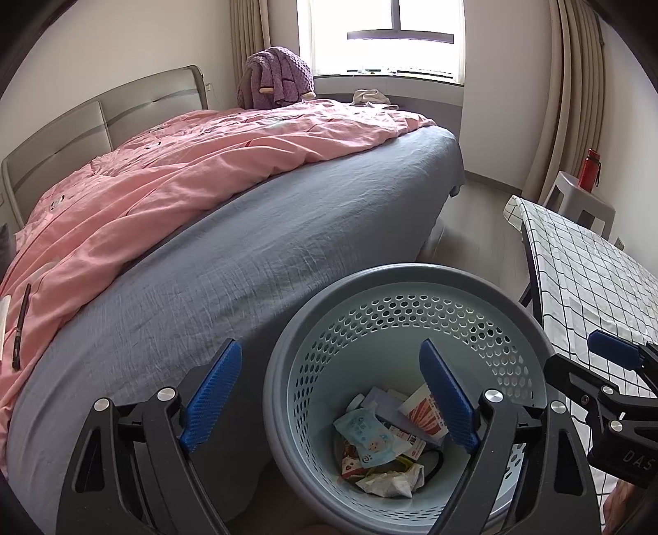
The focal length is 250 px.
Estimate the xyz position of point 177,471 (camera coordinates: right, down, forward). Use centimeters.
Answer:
(-3.9, 4.9, 4.2)

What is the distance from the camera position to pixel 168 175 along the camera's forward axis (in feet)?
1.077

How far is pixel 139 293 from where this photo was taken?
218 millimetres

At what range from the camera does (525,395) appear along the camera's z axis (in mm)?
178

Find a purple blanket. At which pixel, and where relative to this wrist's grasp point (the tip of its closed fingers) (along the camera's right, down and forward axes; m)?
(276, 78), offset (-0.358, -1.374, 1.126)

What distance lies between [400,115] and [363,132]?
0.389 meters

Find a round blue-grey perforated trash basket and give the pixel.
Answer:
(411, 276)

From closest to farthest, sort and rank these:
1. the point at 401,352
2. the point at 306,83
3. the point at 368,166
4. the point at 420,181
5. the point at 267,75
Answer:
the point at 401,352, the point at 368,166, the point at 420,181, the point at 267,75, the point at 306,83

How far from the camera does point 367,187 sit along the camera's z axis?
1.307ft

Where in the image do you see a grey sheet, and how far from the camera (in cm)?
(255, 264), 26.0 cm

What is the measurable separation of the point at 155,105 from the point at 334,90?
1.617 m

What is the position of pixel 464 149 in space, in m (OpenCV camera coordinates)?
(1.023, -1.003, 1.550)

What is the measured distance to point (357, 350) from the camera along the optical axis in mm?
309

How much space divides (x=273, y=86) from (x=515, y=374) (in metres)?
1.859

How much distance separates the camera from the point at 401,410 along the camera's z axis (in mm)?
321

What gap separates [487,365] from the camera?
25.3 cm

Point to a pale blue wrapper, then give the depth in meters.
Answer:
[368, 436], 0.302 meters

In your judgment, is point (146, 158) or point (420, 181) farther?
point (146, 158)

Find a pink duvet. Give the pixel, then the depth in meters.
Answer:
(173, 181), 0.304 meters

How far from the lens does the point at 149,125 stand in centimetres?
128.7

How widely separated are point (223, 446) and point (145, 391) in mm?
98

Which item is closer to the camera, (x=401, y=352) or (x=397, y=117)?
(x=401, y=352)
